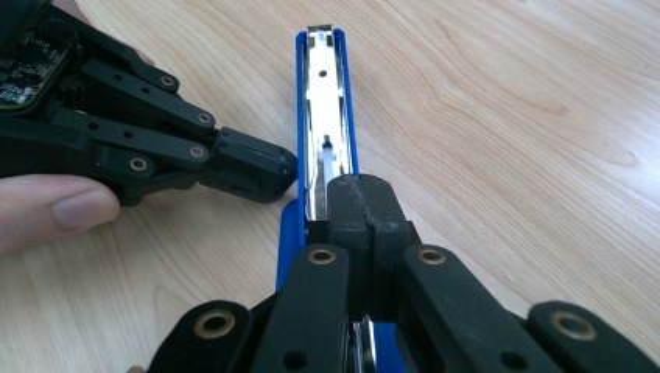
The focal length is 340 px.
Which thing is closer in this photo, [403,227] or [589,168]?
[403,227]

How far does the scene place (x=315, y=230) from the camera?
0.276 ft

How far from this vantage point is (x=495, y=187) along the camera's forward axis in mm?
169

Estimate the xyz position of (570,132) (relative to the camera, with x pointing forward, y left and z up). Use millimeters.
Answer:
(180, -129, 29)

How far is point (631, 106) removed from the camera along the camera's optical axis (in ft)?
0.608

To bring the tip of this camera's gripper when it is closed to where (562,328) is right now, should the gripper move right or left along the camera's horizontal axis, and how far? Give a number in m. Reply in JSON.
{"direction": "right", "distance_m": 0.029}

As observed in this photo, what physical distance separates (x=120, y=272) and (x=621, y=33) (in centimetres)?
31.6

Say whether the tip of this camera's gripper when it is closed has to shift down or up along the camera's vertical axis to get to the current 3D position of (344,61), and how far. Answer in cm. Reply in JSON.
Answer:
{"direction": "up", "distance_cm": 6.7}

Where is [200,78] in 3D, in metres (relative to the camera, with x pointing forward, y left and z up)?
(0.212, 0.081, 0.068)

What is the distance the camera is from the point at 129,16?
242 mm

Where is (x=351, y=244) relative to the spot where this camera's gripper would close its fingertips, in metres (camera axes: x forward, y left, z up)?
(-0.034, 0.004, -0.007)

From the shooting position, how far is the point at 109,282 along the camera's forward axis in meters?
0.158

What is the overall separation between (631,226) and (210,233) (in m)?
0.199

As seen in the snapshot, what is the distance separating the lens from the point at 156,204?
0.175m

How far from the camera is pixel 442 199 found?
6.59 inches

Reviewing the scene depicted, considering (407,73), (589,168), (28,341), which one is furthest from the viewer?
(407,73)

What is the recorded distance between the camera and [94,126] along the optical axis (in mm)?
111

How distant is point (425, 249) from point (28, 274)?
0.624ft

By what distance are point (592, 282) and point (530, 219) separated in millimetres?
35

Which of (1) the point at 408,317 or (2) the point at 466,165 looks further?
(2) the point at 466,165

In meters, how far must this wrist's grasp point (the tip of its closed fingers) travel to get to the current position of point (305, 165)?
0.035

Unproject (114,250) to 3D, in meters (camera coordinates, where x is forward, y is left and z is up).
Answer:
(0.165, 0.105, -0.032)

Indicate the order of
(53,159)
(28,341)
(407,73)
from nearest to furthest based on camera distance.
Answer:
(53,159)
(28,341)
(407,73)

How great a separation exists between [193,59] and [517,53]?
20.4cm

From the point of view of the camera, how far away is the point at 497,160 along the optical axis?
0.175 m

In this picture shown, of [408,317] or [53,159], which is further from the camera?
[53,159]

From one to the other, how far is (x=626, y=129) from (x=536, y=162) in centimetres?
5.5
